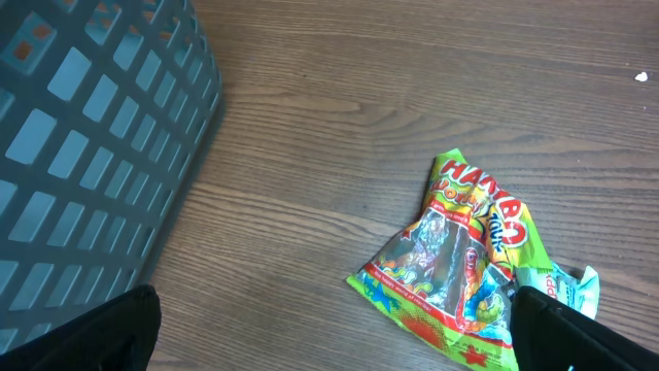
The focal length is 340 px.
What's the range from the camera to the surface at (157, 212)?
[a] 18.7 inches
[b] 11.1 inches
b
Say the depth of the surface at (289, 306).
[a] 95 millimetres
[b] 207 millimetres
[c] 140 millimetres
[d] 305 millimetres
d
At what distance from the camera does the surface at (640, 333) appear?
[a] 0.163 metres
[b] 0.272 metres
b
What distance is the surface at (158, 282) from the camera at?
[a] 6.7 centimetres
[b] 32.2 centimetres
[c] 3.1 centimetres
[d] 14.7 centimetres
b
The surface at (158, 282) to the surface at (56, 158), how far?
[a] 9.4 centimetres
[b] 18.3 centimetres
b
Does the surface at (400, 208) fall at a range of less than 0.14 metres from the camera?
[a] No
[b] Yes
a
